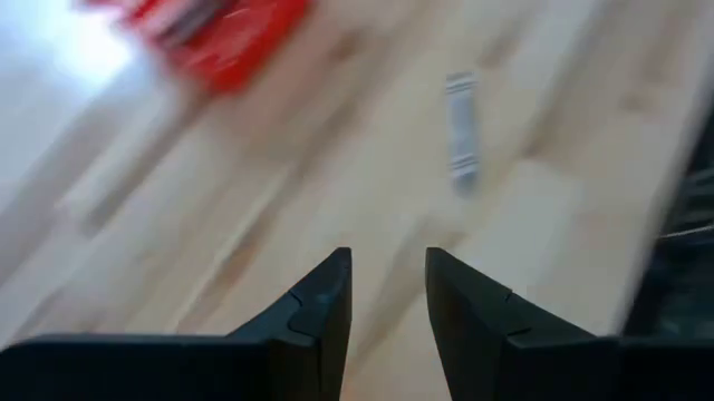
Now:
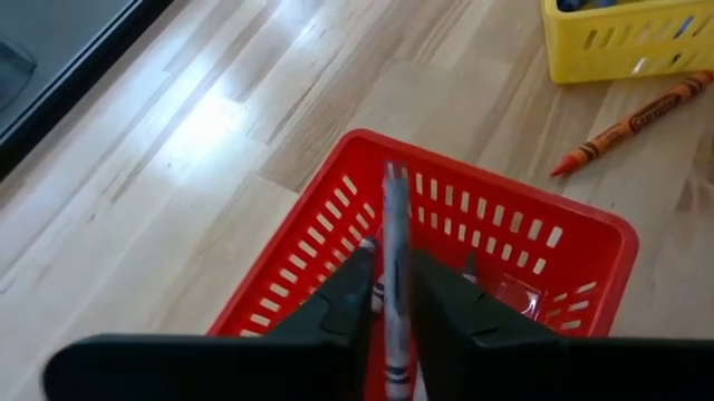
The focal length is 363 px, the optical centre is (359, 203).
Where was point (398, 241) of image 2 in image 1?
moved
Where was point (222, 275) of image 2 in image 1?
out of view
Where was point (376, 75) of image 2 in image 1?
out of view
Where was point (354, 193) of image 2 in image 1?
out of view
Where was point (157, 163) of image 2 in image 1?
out of view
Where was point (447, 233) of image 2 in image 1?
out of view
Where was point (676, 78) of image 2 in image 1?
out of view
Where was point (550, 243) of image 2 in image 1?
out of view
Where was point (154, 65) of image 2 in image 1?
out of view
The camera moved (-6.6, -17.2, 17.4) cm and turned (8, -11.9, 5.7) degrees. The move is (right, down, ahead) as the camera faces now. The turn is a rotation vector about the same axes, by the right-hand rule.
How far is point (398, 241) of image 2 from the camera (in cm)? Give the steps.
In image 1: it moved, so can't triangulate
Depth by eye ≈ 9.0 cm
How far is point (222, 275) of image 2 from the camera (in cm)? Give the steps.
In image 1: out of view, so can't triangulate
Depth by eye ≈ 21.3 cm
